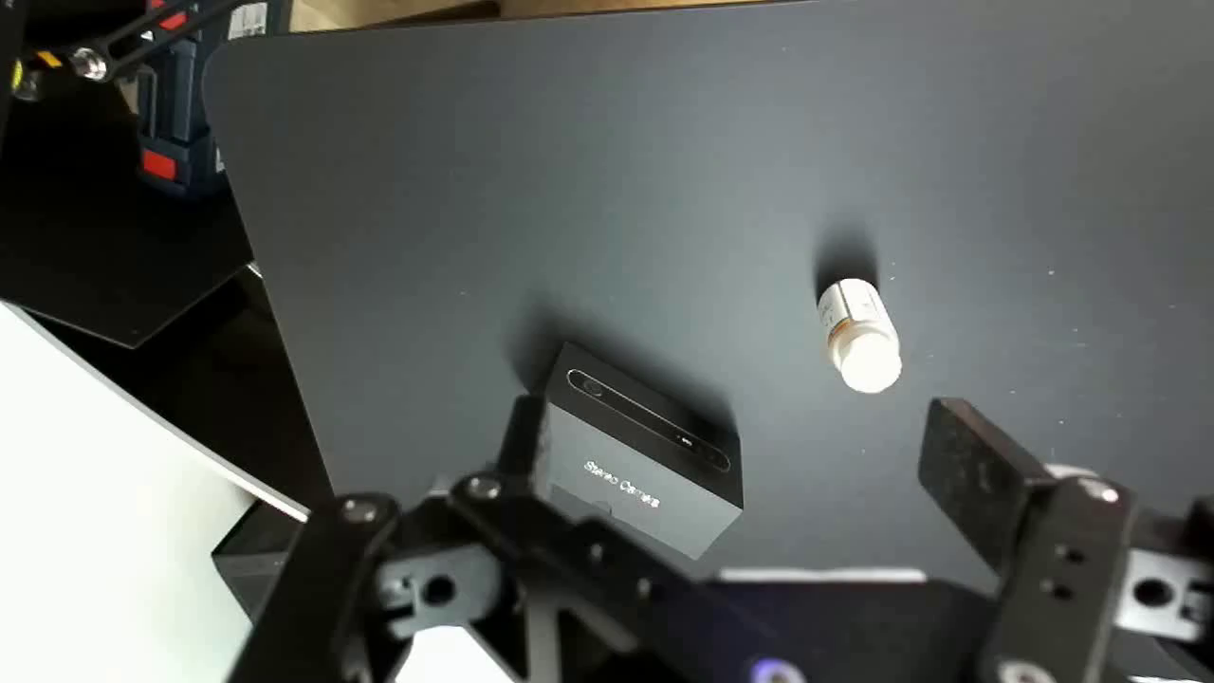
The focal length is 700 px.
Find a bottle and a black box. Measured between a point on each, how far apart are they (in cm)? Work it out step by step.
Bottle: pixel (856, 327), depth ~ 52.0 cm
Black box: pixel (645, 460), depth ~ 59.4 cm
Offset across the image ~ 19.0 cm
Depth offset = 59.4 - 52.0 = 7.4 cm
Total distance = sqrt(offset across the image**2 + depth offset**2) = sqrt(19.0**2 + 7.4**2) = 20.4 cm
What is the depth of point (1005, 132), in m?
0.51
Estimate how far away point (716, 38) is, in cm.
50.4
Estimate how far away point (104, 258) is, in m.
0.99
